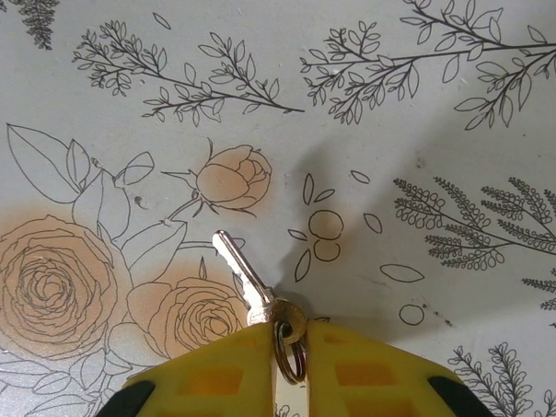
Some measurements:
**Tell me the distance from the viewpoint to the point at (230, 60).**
4 inches

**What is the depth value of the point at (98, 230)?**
4 inches

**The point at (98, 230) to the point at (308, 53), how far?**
3 inches

